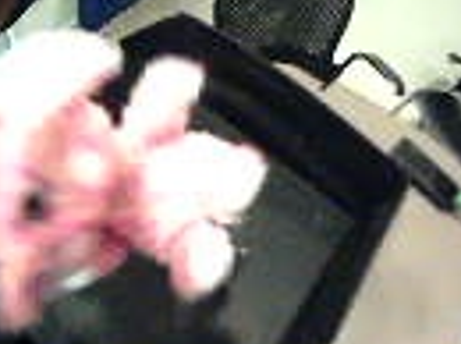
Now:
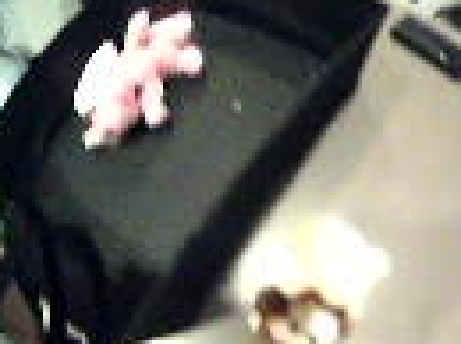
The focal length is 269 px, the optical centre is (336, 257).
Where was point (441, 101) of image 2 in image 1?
[428, 230]
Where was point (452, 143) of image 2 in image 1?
[437, 281]
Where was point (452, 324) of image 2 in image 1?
out of view
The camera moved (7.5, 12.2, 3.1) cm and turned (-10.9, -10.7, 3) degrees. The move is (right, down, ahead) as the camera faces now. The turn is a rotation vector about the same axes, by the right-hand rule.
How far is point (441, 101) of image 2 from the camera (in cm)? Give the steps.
Same point in image 1: (428, 230)
Lens distortion: too large to triangulate
Depth ~ 38.0 cm
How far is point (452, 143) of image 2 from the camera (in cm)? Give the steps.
Same point in image 1: (437, 281)
Lens distortion: too large to triangulate
Depth ~ 36.9 cm
